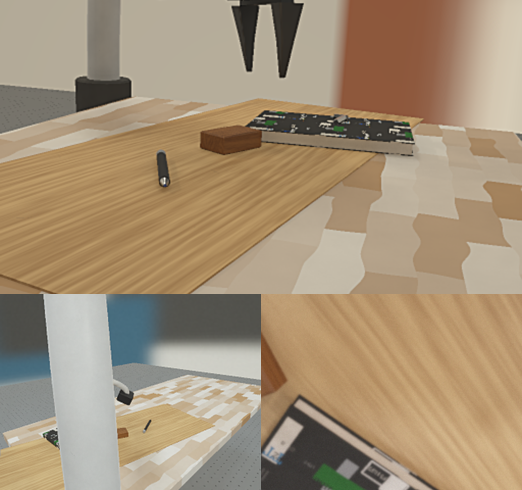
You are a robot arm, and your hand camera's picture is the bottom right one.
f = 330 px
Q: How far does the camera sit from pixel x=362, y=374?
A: 6.4 in
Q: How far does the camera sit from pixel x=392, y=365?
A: 6.3 in
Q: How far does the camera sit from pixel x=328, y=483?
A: 6.6 in
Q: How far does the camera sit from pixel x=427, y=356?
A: 6.2 in
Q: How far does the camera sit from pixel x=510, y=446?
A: 6.8 in
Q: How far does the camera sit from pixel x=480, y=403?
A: 6.5 in
